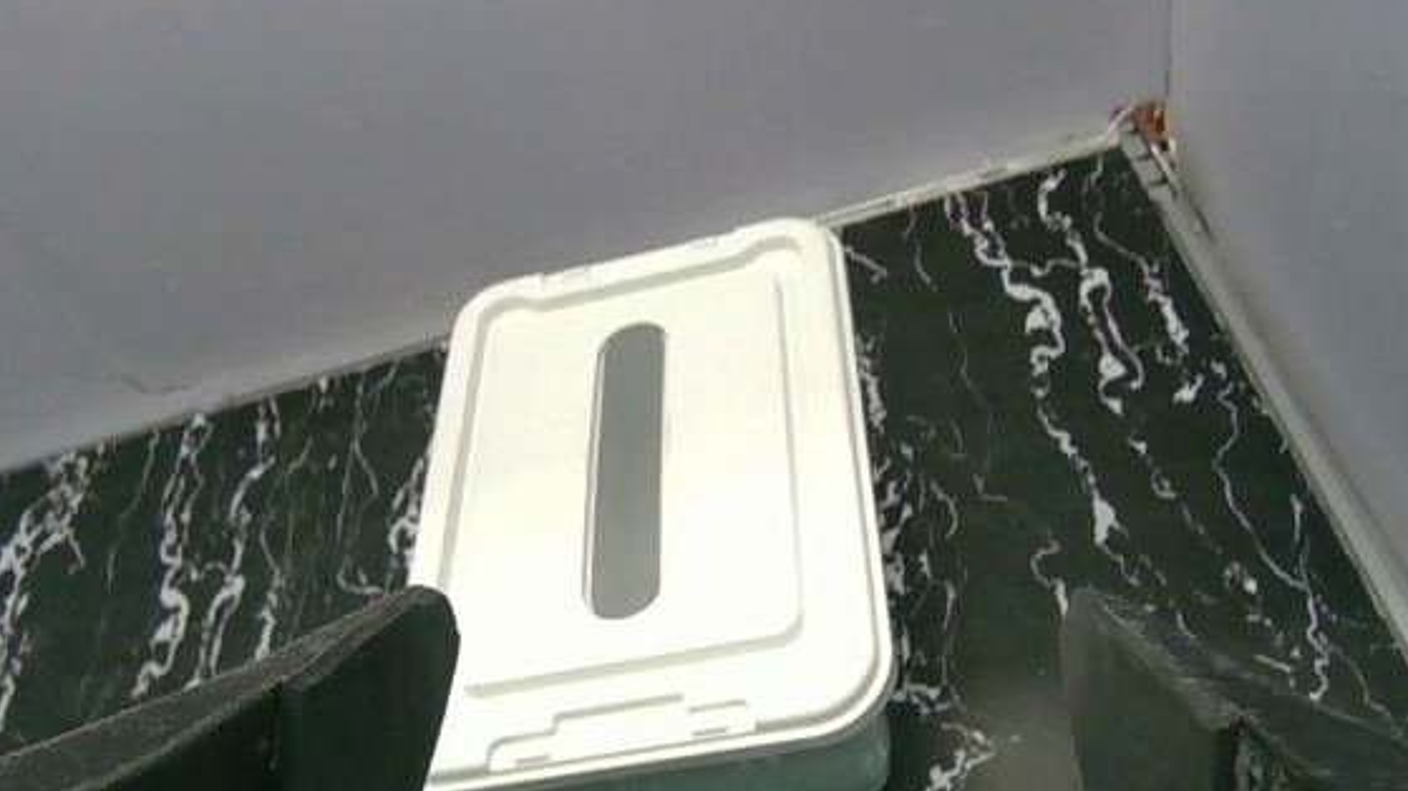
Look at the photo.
Can you tell whether the white lid at (x=638, y=447) is broader than 0.1 m? (Y/N) -> Y
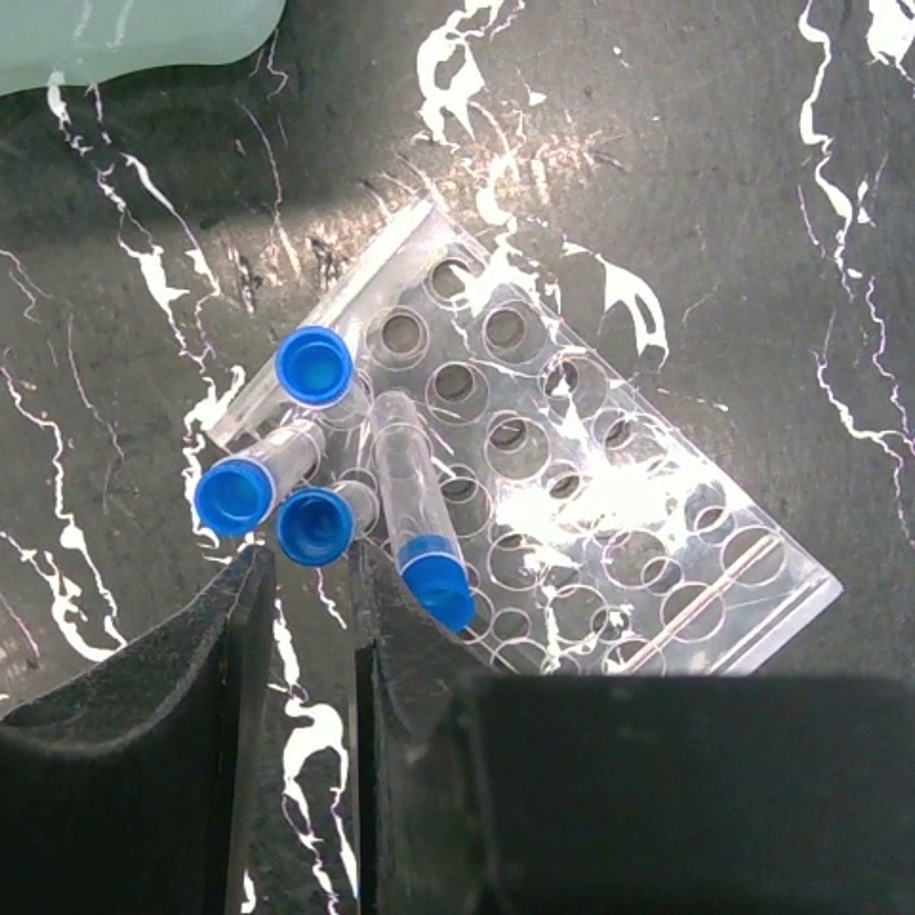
Can you tell whether the blue cap at (x=315, y=357) is broader than 0.03 m? (Y/N) -> N
